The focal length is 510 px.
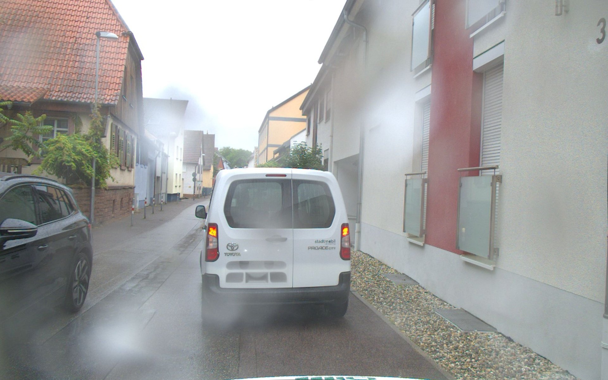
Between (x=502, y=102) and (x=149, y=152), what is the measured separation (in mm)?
34133

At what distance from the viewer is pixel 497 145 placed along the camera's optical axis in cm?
651

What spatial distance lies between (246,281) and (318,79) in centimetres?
1801

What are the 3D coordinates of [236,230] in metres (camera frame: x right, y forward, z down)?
(-0.81, 5.67, 0.46)

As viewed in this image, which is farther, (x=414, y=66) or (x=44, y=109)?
(x=44, y=109)

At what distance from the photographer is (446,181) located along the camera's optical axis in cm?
781

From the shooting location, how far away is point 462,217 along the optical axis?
700cm

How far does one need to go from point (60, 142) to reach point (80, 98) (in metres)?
3.31

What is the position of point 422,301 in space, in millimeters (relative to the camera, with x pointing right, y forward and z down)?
(1698, 7620, 1626)

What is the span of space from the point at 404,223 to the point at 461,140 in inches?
117

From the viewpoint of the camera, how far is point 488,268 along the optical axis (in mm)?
6289

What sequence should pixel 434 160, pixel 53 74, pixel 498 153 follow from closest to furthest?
1. pixel 498 153
2. pixel 434 160
3. pixel 53 74

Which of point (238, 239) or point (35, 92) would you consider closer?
point (238, 239)

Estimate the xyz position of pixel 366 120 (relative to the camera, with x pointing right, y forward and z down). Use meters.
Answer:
(1.55, 13.87, -1.72)

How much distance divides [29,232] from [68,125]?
1528 cm

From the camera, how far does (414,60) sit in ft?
31.3

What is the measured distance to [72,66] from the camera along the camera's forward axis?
64.0ft

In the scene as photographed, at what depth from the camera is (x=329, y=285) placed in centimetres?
583

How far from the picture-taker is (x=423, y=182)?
27.4 ft

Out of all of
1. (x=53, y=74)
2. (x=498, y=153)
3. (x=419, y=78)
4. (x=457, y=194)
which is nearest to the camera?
(x=498, y=153)

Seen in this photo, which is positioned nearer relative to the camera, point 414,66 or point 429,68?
point 429,68

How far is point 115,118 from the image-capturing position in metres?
20.7

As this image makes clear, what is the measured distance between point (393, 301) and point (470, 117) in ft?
9.11
